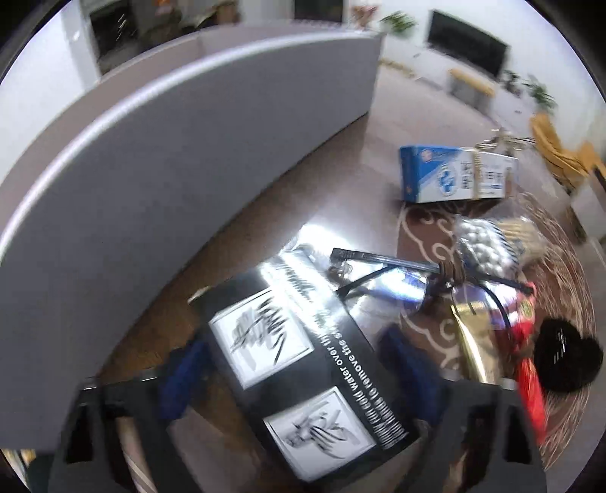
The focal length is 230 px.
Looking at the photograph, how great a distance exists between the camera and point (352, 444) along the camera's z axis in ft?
0.213

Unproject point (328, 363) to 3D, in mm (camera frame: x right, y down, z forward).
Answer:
(11, 37, 78)

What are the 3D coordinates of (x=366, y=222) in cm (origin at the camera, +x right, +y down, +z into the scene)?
(4.4, -2.6, 14.5)

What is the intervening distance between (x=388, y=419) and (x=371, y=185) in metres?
0.150

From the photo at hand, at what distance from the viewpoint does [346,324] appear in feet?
0.296

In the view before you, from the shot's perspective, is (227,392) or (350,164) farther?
(350,164)

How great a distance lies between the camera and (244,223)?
14.5 cm

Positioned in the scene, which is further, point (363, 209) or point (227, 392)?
point (363, 209)

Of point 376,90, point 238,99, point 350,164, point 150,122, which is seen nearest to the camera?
point 150,122

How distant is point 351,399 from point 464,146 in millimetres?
289

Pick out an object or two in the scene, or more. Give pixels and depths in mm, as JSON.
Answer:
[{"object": "black packet", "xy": [303, 364], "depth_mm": 78}]

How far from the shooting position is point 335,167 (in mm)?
169

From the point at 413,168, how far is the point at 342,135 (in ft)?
0.303

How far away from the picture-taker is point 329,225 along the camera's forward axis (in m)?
0.144

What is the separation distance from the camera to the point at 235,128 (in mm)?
101

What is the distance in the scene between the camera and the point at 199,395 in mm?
99

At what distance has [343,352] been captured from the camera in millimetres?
80

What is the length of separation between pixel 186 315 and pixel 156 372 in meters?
0.052
